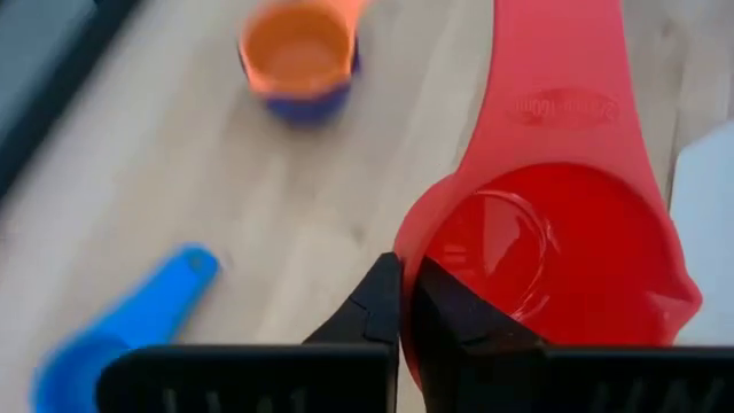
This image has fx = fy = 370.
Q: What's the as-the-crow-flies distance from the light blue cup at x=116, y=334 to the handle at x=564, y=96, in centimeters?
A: 27.6
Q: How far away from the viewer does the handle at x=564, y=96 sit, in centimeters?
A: 9.6
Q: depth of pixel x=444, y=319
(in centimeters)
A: 6.7
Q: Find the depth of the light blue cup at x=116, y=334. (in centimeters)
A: 23.4
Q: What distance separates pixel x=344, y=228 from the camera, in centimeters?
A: 29.5
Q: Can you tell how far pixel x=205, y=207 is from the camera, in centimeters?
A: 29.0
